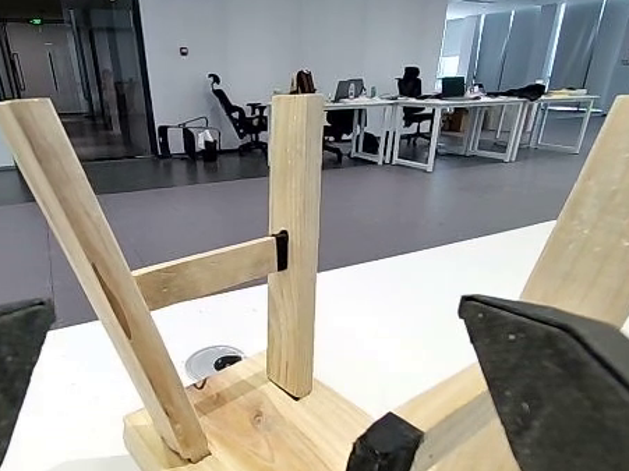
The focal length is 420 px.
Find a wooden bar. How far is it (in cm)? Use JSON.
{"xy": [35, 137], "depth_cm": 18.1}
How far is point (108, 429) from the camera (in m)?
0.324
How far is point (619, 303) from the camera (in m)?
0.168
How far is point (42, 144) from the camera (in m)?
0.183
